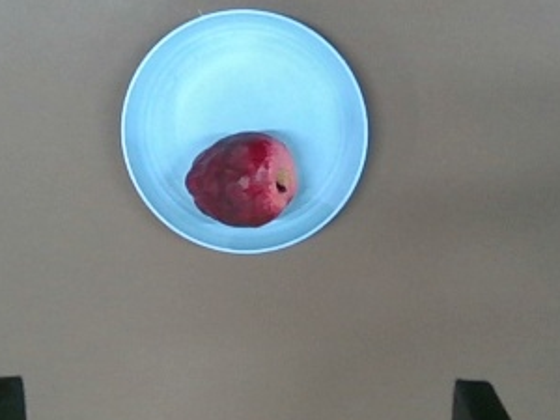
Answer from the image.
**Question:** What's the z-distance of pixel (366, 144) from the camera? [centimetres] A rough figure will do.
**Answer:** Roughly 60 centimetres.

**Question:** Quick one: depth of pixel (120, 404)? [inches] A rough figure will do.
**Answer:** 26 inches, roughly.

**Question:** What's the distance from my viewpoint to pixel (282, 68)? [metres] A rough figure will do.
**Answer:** 0.58 metres.

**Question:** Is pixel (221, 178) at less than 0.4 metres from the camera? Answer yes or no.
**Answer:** No

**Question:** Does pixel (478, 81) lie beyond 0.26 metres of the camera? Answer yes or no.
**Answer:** Yes

